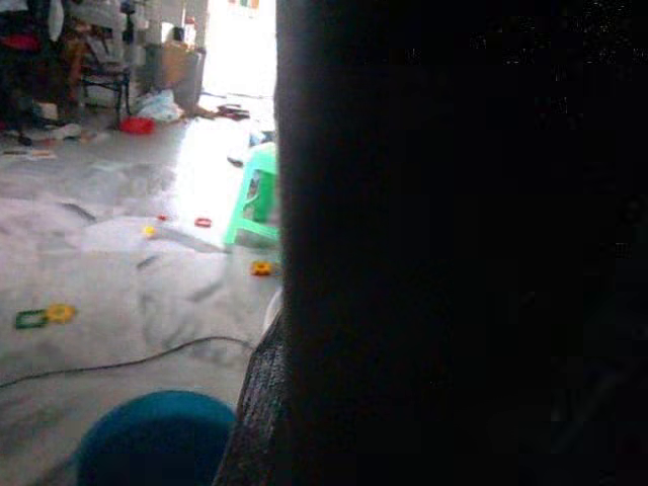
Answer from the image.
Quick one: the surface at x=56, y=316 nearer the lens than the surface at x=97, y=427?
No
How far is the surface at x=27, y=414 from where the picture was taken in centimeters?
Around 89.4 cm
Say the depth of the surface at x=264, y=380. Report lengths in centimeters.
Around 6.8 cm
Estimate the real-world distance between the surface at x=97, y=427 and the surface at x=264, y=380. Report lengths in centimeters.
Around 74.9 cm
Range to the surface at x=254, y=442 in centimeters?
Around 5.9 cm
